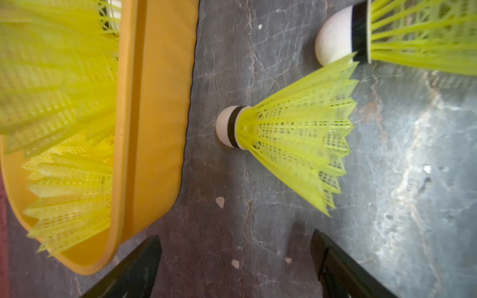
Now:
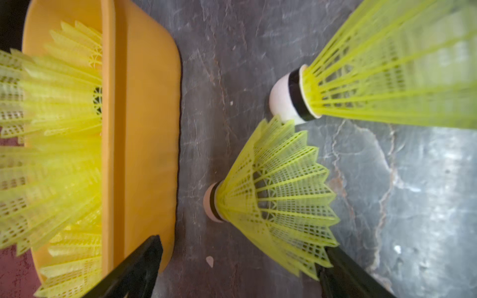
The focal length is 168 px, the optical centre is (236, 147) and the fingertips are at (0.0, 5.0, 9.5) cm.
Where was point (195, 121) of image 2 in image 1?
[213, 49]
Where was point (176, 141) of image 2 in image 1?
[190, 71]
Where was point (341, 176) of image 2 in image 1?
[378, 100]
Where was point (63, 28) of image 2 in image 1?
out of view
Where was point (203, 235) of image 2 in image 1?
[214, 176]
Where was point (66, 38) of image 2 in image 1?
out of view
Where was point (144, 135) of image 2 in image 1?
[163, 42]
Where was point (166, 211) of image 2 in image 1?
[175, 145]
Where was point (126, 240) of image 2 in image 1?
[138, 158]
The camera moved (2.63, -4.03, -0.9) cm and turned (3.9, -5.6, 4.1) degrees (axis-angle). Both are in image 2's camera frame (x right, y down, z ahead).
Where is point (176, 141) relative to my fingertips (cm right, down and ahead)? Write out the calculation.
Match in image 1: (190, 71)
Lens distortion: small
With the camera's turn undone = (190, 71) rotated by (-3.9, 5.6, -4.1) degrees = (204, 89)
Disparity in y = 89 - 141 = -52 px
Pixels from centre = 89 - 147 = -58 px
Depth = (focal length * move down - pixels from centre * move ahead) / disparity = (168 * (-4.03) - (-58) * (-0.9)) / (-52) = (-677.04 - 52.2) / (-52) = -729.24 / (-52) = 14.0 cm
Right of the camera = (x - centre x) * depth / focal length = (176 - 236) * 14.0 / 168 = -5.0 cm
Down from the camera = (y - centre y) * depth / focal length = (141 - 147) * 14.0 / 168 = -0.5 cm
Offset = (right, down, depth) - fingertips = (-5.0, -0.5, 14.0) - (0.0, 5.0, 9.5) = (-5.0, -5.5, 4.5) cm
Would closing now pinch that exact spot? no
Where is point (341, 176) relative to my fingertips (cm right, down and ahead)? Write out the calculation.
Match in image 1: (378, 100)
Lens distortion: small
With the camera's turn undone = (378, 100) rotated by (-3.9, 5.6, -4.1) degrees = (402, 97)
Disparity in y = 97 - 176 = -79 px
Pixels from centre = 97 - 147 = -50 px
Depth = (focal length * move down - pixels from centre * move ahead) / disparity = (168 * (-4.03) - (-50) * (-0.9)) / (-79) = (-677.04 - 45) / (-79) = -722.04 / (-79) = 9.1 cm
Right of the camera = (x - centre x) * depth / focal length = (341 - 236) * 9.1 / 168 = 5.7 cm
Down from the camera = (y - centre y) * depth / focal length = (176 - 147) * 9.1 / 168 = 1.6 cm
Offset = (right, down, depth) - fingertips = (5.7, 1.6, 9.1) - (0.0, 5.0, 9.5) = (5.7, -3.4, -0.4) cm
Would closing now pinch that exact spot? no
